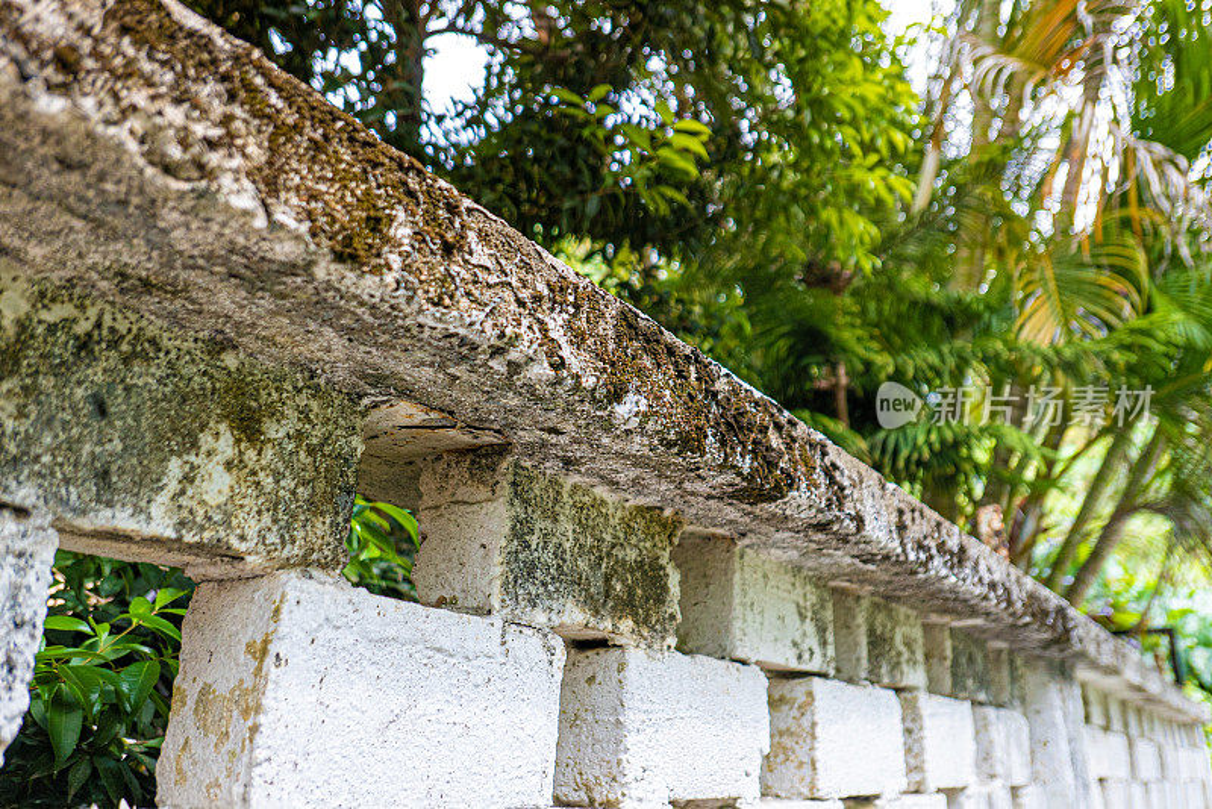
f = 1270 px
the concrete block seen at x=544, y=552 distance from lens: 976 mm
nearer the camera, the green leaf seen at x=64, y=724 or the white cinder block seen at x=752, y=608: the green leaf
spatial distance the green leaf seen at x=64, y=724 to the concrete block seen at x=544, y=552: 403 mm
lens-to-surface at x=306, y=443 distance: 855 mm
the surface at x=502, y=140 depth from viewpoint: 1403 mm
